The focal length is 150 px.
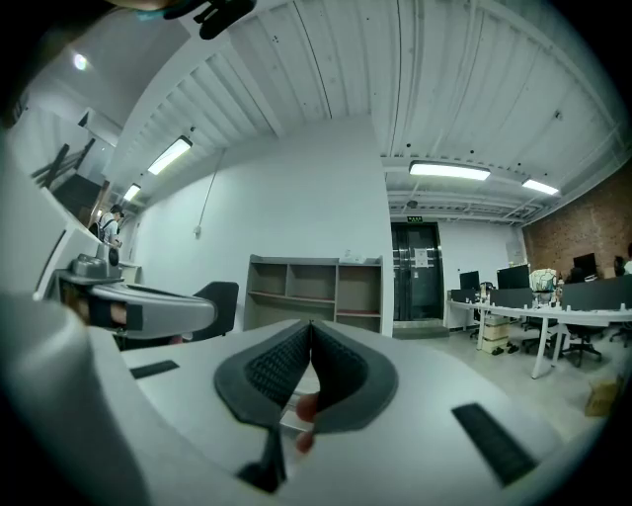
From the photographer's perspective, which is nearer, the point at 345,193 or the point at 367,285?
the point at 367,285

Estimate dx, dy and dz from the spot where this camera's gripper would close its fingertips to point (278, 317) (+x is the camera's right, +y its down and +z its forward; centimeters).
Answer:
(-24.7, 43.4, 89.1)

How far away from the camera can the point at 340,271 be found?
3.141 feet

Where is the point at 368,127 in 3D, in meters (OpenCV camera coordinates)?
(0.529, -1.187, 1.168)

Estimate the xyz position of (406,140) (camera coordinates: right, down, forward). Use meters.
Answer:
(1.164, -1.381, 1.464)

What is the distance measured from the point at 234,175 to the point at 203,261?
102.6 cm

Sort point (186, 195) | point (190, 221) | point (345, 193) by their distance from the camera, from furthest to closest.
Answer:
point (186, 195), point (190, 221), point (345, 193)

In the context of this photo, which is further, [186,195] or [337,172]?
[186,195]

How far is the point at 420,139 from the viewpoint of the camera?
4.560 feet

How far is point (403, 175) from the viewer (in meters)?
2.03

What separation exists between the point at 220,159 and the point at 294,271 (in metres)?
1.99

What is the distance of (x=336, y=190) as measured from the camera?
109.5 cm

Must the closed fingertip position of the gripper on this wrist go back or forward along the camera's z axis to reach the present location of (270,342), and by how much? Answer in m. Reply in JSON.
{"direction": "back", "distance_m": 0.033}

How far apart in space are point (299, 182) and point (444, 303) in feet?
12.45

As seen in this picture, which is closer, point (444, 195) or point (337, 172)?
point (337, 172)

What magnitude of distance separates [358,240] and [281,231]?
0.58m

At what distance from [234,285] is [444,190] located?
11.158 feet

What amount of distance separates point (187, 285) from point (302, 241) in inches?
58.24

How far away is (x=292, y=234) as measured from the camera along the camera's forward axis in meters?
1.11

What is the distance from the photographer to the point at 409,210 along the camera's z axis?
9.476 ft

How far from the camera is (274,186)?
127.9 cm

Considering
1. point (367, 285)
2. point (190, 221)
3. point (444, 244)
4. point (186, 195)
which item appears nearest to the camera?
point (367, 285)

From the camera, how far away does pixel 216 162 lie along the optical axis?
1729 millimetres

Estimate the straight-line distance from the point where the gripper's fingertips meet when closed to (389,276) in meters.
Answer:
0.90

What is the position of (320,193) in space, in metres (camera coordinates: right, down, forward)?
(0.046, -0.443, 1.126)

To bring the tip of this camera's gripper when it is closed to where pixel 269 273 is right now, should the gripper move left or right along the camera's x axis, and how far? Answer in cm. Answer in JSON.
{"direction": "left", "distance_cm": 33.3}

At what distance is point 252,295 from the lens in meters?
1.01
